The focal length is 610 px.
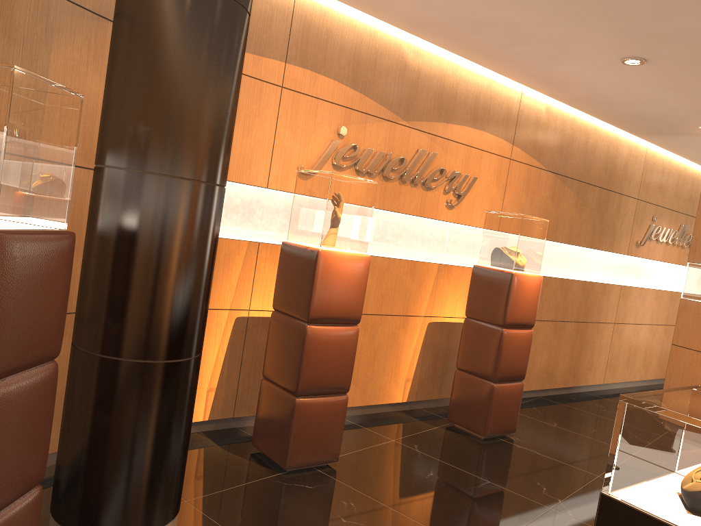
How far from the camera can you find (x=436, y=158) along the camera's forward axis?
18.2ft

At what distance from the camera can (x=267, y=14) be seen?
427 cm

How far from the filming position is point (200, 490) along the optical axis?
3.58 m

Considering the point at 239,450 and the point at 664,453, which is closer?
the point at 664,453

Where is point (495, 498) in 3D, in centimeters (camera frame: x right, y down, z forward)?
(99, 160, 414)

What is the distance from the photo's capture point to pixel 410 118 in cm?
527

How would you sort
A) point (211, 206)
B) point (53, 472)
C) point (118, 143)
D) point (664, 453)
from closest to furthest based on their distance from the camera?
point (664, 453)
point (118, 143)
point (211, 206)
point (53, 472)

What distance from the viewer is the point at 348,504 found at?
3700mm

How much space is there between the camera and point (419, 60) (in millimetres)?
5243

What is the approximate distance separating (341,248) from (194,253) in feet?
4.54

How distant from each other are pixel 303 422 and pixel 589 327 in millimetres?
4983

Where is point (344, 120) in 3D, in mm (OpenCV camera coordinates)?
(-46, -1132, 4838)

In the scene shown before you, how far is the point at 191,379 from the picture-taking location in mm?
2946

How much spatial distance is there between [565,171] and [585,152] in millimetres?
448

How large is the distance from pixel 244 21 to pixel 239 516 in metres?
2.59

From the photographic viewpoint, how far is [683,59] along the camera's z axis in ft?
15.1

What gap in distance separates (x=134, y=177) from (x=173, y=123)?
290 mm

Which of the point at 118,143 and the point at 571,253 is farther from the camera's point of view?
the point at 571,253

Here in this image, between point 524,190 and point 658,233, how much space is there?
313 centimetres

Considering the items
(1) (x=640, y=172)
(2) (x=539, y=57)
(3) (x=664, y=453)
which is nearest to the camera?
(3) (x=664, y=453)

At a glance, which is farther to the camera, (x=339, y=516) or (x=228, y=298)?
(x=228, y=298)

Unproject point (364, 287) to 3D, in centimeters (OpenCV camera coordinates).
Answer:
(10, 17, 415)

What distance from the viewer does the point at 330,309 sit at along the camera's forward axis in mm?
3982
